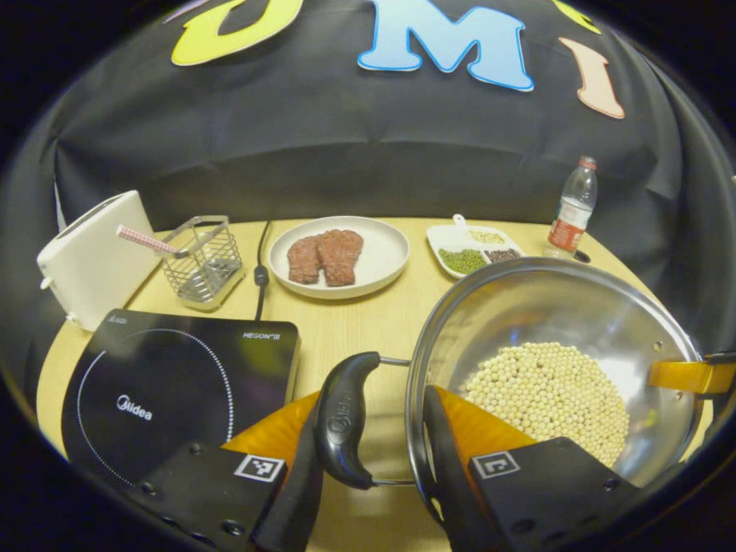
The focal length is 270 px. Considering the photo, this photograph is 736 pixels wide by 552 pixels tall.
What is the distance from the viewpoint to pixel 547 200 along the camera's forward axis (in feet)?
1.573

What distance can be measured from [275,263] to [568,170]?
632 millimetres

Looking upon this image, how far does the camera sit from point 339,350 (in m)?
0.241

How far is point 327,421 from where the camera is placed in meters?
0.097

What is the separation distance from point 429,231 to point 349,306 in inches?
8.64

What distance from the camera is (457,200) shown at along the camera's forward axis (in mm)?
484

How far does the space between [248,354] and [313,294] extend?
12.5 cm

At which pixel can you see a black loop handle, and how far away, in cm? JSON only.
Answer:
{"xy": [344, 419], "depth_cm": 9.8}

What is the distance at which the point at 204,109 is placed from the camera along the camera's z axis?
12.69 inches

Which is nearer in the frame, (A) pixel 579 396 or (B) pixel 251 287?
(A) pixel 579 396

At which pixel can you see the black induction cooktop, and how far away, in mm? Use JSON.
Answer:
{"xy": [167, 390], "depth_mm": 145}

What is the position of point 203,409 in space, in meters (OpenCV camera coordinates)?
(-0.118, 0.107, 0.138)

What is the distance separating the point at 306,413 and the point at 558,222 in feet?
1.631

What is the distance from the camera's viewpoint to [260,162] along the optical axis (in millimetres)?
410

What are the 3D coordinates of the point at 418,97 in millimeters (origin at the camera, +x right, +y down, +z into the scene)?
(81, -336, 337)

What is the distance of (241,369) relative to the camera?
0.552 ft

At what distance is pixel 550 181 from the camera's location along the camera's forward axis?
0.444m

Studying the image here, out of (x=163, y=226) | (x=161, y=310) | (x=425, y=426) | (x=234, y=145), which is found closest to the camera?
(x=425, y=426)

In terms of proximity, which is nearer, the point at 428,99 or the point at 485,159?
the point at 428,99
